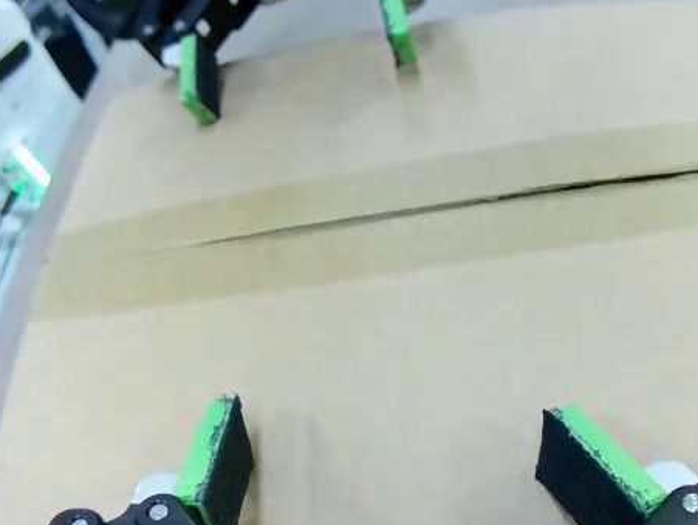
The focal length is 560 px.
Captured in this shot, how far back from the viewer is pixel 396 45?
217mm

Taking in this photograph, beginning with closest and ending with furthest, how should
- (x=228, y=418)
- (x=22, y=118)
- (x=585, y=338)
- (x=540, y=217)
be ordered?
(x=228, y=418) < (x=585, y=338) < (x=540, y=217) < (x=22, y=118)

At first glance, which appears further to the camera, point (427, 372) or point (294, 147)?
point (294, 147)

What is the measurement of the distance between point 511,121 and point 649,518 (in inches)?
6.38

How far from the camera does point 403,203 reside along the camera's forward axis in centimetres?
19.4

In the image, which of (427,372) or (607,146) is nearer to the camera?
(427,372)

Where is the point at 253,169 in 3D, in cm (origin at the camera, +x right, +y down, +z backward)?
(-3.8, -3.7, -22.1)

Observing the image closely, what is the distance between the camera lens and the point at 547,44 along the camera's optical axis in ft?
0.76

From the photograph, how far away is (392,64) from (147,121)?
12.1 cm

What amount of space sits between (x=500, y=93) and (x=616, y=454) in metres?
0.16

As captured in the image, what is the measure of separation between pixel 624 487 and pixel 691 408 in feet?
0.20

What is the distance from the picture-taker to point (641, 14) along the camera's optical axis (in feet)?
0.77

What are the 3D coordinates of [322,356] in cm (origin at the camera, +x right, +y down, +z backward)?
(-0.8, 2.8, -16.7)

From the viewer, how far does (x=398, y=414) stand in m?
0.15

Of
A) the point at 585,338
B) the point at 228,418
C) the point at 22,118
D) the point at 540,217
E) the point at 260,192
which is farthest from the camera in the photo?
the point at 22,118

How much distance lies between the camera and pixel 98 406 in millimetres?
171

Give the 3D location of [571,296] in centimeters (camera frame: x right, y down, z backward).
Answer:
(6.7, 1.0, -16.0)

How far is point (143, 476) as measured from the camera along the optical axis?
155mm

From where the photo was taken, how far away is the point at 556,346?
152 millimetres

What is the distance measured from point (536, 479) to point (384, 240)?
3.57 inches

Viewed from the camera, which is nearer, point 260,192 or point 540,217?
point 540,217

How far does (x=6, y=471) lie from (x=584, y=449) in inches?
7.12

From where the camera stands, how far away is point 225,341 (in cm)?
17.7
